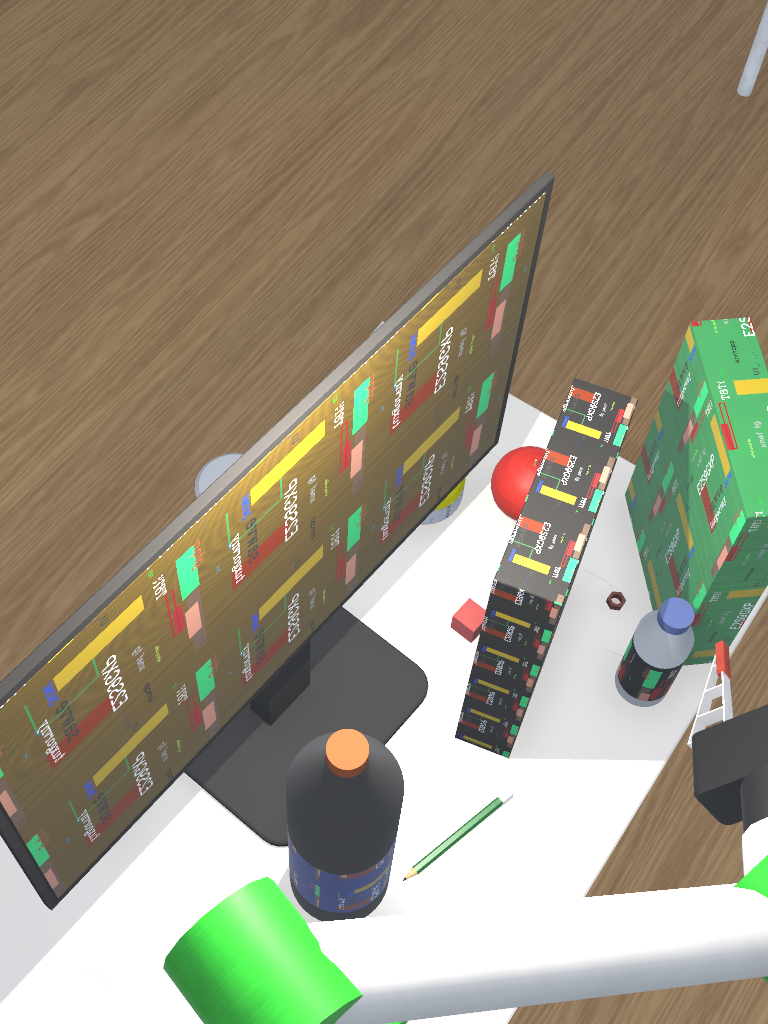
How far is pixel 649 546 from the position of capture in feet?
4.488

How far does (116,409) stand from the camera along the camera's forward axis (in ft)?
7.490

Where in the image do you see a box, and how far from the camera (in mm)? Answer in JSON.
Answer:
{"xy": [707, 483], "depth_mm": 1182}

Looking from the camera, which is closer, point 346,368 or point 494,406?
point 346,368

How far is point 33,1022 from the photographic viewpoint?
3.794 ft

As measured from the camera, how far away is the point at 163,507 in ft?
7.198

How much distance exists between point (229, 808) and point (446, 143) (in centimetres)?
169.3

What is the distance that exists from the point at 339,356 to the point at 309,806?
1.438 m

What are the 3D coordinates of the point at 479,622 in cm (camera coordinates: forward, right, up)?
(133.2, 9.1, -10.6)

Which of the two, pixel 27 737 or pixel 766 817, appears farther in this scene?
pixel 766 817

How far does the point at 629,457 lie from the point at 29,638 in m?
0.993

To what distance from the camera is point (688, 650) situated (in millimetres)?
1235

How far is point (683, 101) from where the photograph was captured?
2703mm

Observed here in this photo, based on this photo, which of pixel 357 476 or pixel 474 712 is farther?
pixel 474 712

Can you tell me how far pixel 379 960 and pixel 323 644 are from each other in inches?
21.01

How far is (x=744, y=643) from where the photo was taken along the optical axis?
2.120m

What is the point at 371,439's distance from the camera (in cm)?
101.5

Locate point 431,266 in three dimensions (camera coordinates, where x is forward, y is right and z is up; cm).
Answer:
(246.6, 8.4, 43.5)
